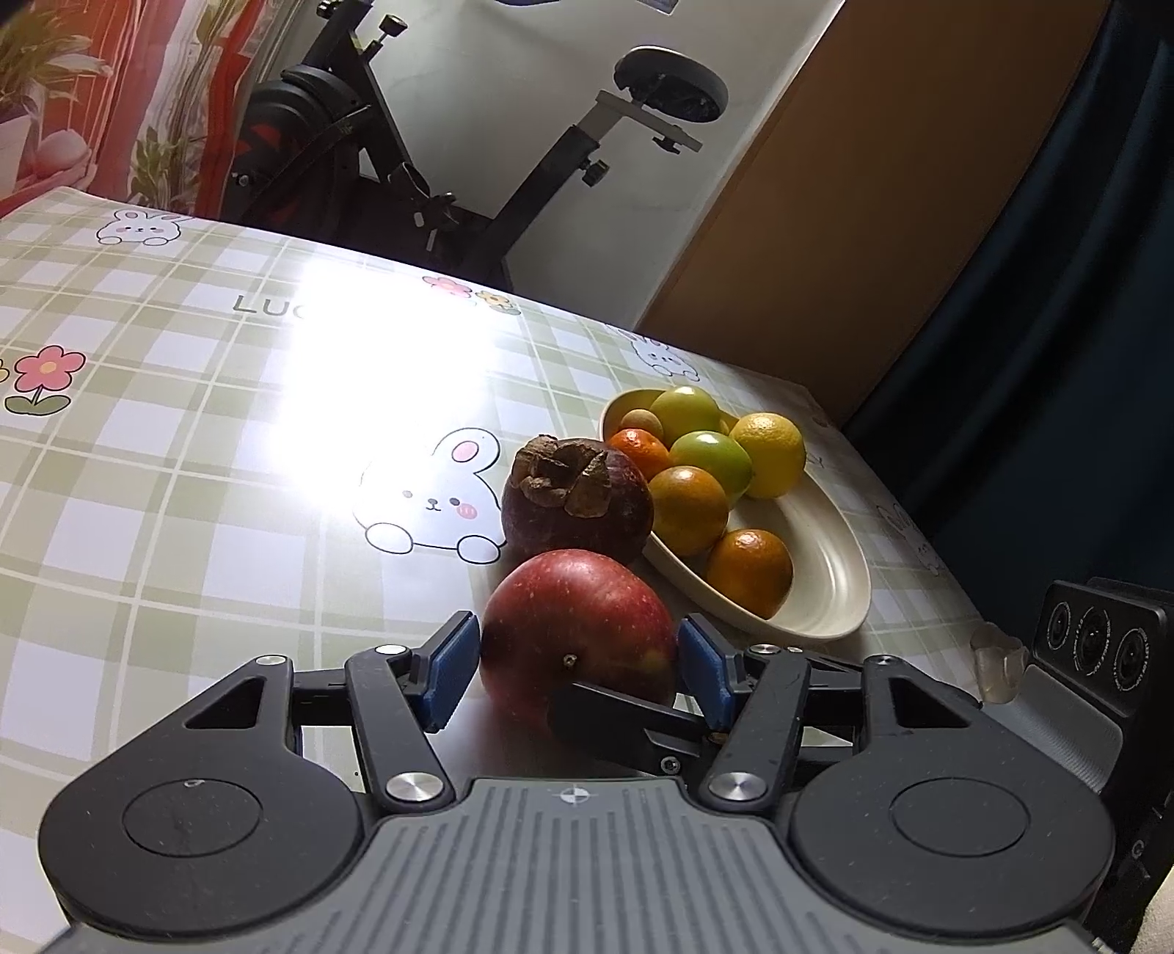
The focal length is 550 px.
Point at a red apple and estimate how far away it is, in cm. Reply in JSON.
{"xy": [580, 632], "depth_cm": 13.8}
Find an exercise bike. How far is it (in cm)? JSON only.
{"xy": [376, 120], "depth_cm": 83.4}
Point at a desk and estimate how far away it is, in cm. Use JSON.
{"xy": [184, 470], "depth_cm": 17.7}
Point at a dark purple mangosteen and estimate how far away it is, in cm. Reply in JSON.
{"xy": [577, 496], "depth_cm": 19.6}
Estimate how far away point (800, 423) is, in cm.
54.9
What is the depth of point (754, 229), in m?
0.585
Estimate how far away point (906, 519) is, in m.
0.513
